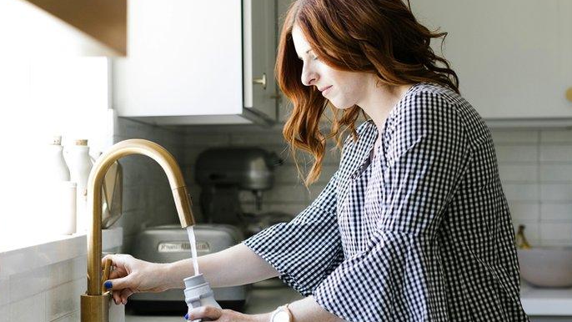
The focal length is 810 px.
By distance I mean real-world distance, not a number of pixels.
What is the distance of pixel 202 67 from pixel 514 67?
1.11 metres

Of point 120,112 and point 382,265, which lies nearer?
point 382,265

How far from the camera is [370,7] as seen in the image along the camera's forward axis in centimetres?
136

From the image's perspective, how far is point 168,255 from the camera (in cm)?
198

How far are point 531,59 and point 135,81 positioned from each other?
51.6 inches

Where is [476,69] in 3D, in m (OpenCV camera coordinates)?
(0.61, -0.29, 2.63)

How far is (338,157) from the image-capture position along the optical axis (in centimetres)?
296

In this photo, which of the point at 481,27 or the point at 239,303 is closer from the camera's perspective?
the point at 239,303

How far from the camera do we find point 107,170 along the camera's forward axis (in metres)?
1.53

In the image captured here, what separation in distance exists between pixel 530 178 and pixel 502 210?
1.72m

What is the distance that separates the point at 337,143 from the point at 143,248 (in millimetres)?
631

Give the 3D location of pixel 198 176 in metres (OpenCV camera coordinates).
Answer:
(-0.30, 0.05, 2.79)

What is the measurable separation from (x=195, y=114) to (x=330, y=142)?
3.06 ft

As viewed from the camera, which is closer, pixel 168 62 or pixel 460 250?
pixel 460 250

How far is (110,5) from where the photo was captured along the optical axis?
2.58ft

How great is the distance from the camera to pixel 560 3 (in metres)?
2.62

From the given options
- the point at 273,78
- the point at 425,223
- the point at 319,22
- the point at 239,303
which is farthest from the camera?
the point at 273,78

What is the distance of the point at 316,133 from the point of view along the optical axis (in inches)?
67.2

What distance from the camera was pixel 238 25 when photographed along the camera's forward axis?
6.65 ft

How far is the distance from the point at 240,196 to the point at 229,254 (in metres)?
1.33

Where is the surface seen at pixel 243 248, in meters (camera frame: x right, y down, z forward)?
(-0.08, 0.18, 1.63)

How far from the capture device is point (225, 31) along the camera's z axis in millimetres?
2029

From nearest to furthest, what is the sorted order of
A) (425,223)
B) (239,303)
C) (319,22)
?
(425,223) < (319,22) < (239,303)
